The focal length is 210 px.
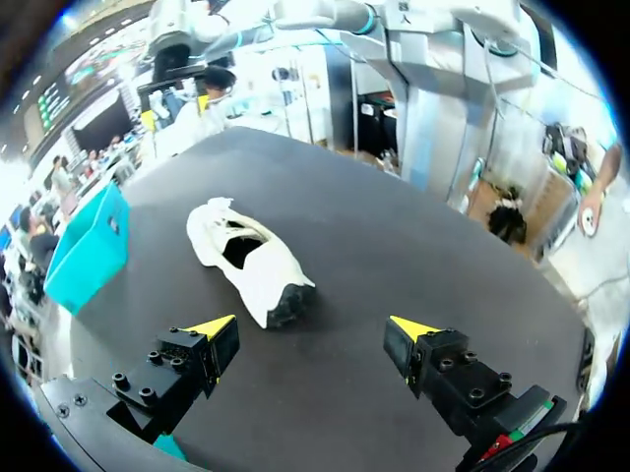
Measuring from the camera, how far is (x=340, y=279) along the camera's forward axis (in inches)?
11.63

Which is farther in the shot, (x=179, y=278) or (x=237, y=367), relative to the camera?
(x=179, y=278)

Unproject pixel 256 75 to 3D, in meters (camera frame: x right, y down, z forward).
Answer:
(-1.148, -3.362, 3.113)

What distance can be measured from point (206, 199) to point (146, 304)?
0.997 feet

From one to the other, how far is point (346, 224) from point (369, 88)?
1.984 meters

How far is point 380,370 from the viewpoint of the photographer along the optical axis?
0.666 ft

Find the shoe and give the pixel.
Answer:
[248,258]

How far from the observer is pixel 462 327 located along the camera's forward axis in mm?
215

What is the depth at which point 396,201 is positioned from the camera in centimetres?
40.0

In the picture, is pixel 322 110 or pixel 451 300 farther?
pixel 322 110

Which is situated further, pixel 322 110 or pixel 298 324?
pixel 322 110

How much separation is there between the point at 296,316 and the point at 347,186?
306mm

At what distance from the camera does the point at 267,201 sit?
44.0cm

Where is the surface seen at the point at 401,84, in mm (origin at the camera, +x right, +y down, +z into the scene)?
(306, -546, 523)

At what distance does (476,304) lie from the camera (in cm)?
23.2

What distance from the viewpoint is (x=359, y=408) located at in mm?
174

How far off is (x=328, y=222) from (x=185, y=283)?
0.925 ft

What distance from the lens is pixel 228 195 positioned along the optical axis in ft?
1.568
